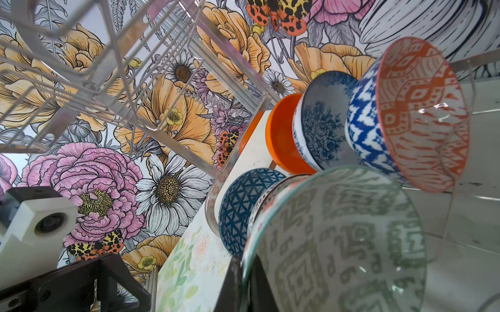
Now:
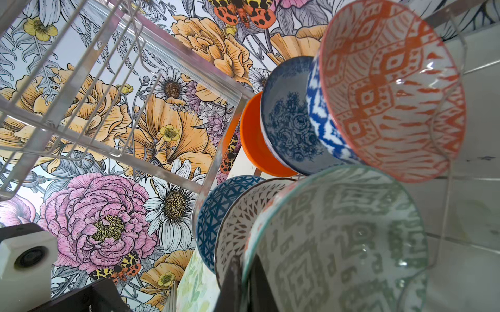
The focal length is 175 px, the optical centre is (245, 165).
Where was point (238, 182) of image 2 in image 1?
[261, 173]
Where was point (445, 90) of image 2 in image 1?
[454, 125]
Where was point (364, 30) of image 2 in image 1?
[403, 62]
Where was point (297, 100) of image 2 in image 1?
[322, 109]
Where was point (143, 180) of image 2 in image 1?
[139, 159]
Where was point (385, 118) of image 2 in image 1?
[401, 139]
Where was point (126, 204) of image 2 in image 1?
[118, 181]
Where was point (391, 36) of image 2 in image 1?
[422, 72]
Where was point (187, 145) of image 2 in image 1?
[188, 131]
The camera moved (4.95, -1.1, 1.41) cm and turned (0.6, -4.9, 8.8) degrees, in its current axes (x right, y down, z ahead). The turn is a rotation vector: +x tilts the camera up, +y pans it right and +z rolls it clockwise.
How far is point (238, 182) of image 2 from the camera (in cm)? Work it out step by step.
In image 1: (261, 173)
Lens distortion: small
With the camera's turn undone = (261, 173) rotated by (-0.6, 4.9, -8.8) degrees = (277, 171)
Shift in x = 277 − 238 = 39 px
Pixels from centre = 277 − 245 = 32 px
Depth = (focal length × move right − pixels from centre × move ahead) / shift = (175 × 4.95 − 32 × 1.41) / 39 = (866.25 − 45.12) / 39 = 821.13 / 39 = 21.1 cm
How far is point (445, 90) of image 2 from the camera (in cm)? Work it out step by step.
In image 1: (454, 125)
Lens distortion: small
With the camera's turn undone = (454, 125) rotated by (-0.6, 4.9, -8.8) degrees = (484, 86)
Shift in x = 484 − 445 = 39 px
Pixels from centre = 484 − 245 = 239 px
Depth = (focal length × move right − pixels from centre × move ahead) / shift = (175 × 4.95 − 239 × 1.41) / 39 = (866.25 − 336.99) / 39 = 529.26 / 39 = 13.6 cm
